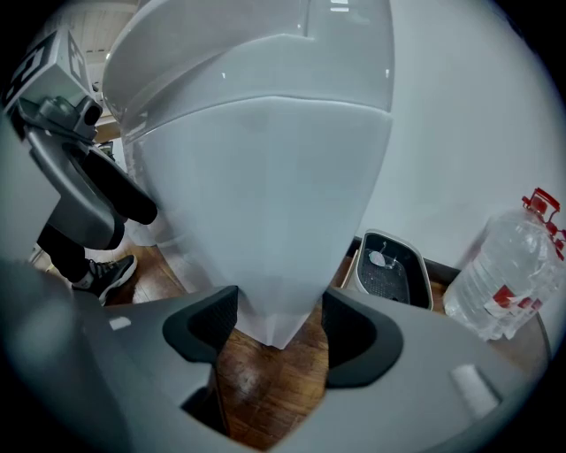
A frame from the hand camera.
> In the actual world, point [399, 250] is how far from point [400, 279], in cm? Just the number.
8.1
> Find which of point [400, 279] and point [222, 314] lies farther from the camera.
point [400, 279]
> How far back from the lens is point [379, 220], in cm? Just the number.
36.5
